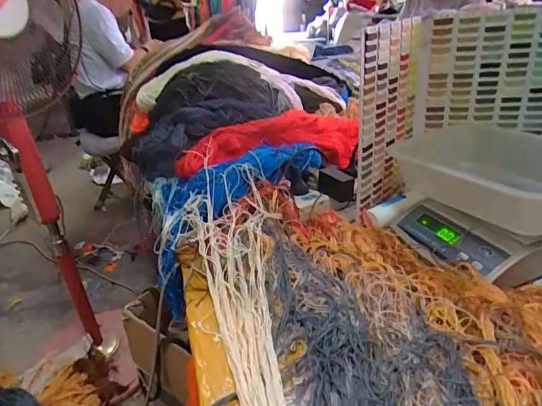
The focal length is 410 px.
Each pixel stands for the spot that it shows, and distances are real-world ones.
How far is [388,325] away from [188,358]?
1.425 ft

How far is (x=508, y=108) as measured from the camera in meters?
0.669

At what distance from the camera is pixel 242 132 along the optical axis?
0.862 meters

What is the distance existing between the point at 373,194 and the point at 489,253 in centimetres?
23.0

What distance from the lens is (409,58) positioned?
0.687m

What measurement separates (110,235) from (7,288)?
46.3 cm

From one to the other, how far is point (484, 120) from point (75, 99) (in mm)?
1884

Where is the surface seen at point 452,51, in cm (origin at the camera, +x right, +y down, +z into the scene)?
(29.7, -24.8, 67.4)

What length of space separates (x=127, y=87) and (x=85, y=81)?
851mm

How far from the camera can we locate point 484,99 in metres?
0.710

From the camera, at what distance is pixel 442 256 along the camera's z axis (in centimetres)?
57.2

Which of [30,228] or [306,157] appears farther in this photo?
[30,228]

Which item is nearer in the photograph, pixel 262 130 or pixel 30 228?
pixel 262 130

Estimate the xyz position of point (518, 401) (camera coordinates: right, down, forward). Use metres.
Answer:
(0.213, 0.171, 0.356)

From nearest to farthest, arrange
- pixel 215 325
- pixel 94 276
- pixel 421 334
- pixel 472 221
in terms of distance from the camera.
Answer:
pixel 421 334 < pixel 215 325 < pixel 472 221 < pixel 94 276

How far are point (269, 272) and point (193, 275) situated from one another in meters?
0.116

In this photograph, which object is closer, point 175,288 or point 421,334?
point 421,334

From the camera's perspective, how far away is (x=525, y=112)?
703mm

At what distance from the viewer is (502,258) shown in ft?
1.722

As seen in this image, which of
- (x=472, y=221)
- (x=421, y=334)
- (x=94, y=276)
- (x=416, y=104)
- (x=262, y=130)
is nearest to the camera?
(x=421, y=334)

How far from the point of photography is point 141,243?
1.826 m

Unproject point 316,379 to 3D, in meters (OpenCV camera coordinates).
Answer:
(0.047, 0.183, 0.428)

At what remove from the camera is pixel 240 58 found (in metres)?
0.932
